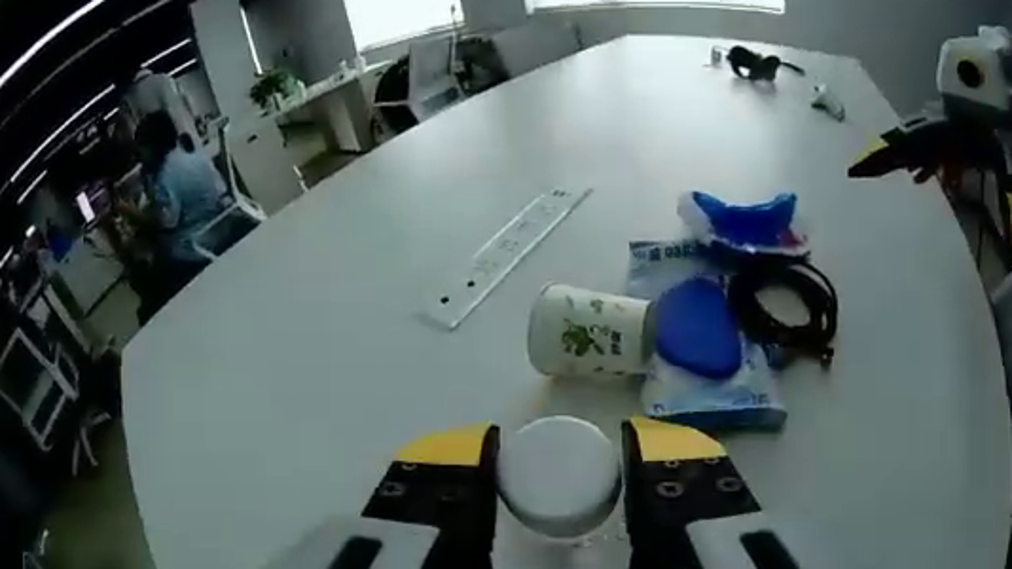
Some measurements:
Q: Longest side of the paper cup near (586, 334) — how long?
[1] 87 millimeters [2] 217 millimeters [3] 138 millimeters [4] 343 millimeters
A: [1] 87 millimeters
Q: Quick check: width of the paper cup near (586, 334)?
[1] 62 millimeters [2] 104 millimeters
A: [1] 62 millimeters
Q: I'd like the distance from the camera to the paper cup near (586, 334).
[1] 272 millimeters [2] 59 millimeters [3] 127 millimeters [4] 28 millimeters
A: [1] 272 millimeters
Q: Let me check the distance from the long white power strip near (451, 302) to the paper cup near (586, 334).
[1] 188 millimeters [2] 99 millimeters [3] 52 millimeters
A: [1] 188 millimeters
